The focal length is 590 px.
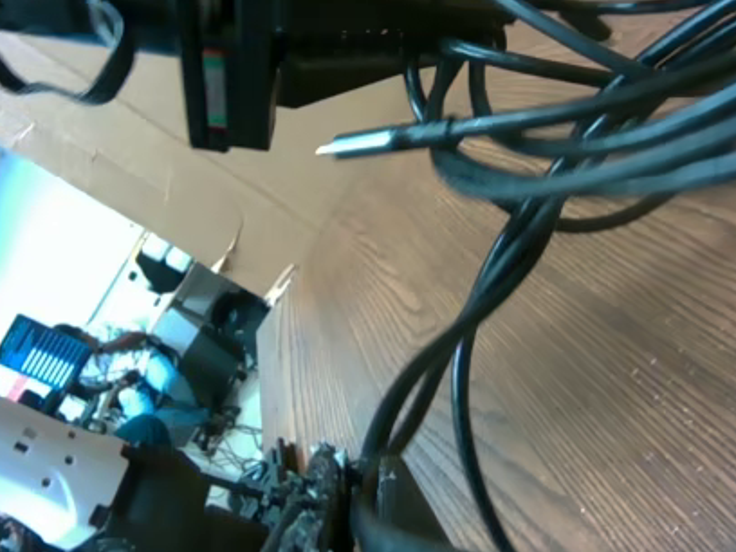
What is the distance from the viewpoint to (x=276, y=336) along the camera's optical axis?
2.847 feet

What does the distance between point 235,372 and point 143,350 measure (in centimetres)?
56.8

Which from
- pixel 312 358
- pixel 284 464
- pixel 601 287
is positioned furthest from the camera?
pixel 312 358

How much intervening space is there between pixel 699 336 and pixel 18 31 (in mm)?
297

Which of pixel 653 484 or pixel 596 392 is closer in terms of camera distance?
pixel 653 484

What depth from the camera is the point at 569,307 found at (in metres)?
0.363

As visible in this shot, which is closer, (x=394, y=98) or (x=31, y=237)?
(x=394, y=98)

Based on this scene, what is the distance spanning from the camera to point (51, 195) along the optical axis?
133.65 inches

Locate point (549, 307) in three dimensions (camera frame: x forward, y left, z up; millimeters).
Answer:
(378, -117, -20)

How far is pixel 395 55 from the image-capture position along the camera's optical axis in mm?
179

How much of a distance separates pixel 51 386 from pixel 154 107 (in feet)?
6.659

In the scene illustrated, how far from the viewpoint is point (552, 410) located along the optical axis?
0.331 m

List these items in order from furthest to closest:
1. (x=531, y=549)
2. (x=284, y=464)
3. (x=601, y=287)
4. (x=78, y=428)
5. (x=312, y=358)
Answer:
1. (x=312, y=358)
2. (x=284, y=464)
3. (x=78, y=428)
4. (x=601, y=287)
5. (x=531, y=549)

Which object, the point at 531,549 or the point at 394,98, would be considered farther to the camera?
the point at 394,98

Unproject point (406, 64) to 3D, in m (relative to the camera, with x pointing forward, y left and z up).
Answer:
(0.181, -0.012, 0.066)

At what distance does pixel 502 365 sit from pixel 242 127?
26.2 centimetres

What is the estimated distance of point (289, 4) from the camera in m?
0.156

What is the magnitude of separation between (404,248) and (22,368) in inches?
92.65

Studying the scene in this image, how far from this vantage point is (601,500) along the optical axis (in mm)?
276

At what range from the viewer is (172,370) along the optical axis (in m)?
3.448

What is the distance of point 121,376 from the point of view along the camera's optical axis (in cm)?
333.8

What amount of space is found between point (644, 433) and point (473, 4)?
0.209 metres

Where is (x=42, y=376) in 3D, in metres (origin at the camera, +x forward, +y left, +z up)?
(2.459, 1.363, -0.418)
